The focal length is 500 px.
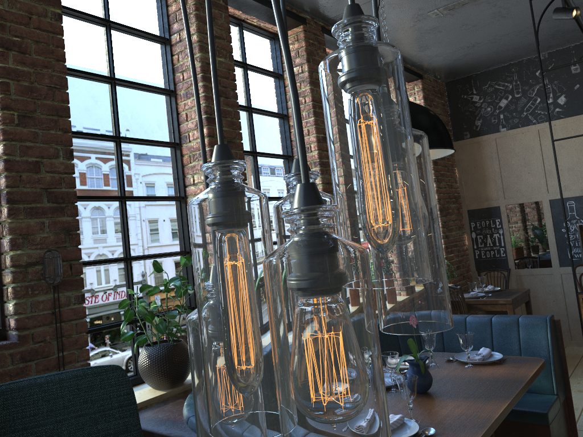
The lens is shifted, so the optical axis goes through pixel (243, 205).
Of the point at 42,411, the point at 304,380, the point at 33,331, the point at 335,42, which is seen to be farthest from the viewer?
the point at 335,42

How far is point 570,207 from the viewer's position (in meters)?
5.57

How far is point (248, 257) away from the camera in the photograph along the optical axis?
445mm

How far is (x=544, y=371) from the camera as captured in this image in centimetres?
319

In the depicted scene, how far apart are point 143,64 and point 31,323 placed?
1710 millimetres

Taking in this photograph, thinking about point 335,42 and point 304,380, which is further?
point 335,42

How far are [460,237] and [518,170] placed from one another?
3.33ft

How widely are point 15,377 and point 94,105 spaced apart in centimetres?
147

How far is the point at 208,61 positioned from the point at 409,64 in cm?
334

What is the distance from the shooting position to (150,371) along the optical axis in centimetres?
251

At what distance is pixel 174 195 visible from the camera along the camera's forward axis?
3.12 m

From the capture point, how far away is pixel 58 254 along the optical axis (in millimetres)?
2130

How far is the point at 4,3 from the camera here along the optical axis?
216 cm

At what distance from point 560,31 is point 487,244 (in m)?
2.49

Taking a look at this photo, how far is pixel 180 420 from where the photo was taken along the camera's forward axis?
215 cm

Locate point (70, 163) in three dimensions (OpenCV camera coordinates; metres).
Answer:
(-0.79, -0.19, 2.29)

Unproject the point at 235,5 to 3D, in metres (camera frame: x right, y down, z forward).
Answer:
(-0.06, -1.43, 3.58)

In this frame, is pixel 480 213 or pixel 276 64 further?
pixel 480 213

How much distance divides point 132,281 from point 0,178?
95cm

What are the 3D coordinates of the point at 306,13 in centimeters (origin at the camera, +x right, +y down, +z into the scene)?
(50, -155, 406)

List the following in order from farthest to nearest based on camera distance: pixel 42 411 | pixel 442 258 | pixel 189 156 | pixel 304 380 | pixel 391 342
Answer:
pixel 391 342 > pixel 189 156 > pixel 42 411 > pixel 442 258 > pixel 304 380

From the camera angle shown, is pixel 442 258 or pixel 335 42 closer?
pixel 442 258

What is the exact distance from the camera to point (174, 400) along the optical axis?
2.44m
